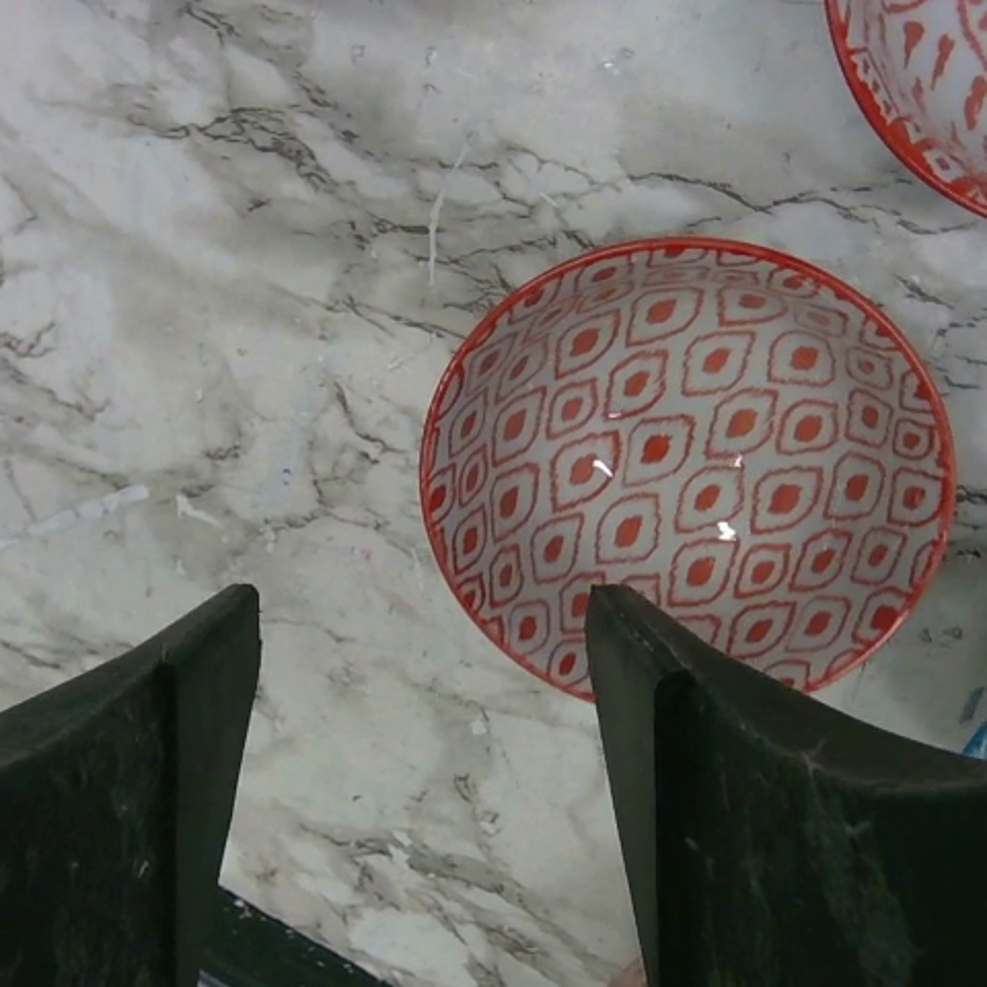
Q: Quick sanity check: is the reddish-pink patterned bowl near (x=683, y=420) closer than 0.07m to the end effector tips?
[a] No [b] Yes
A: a
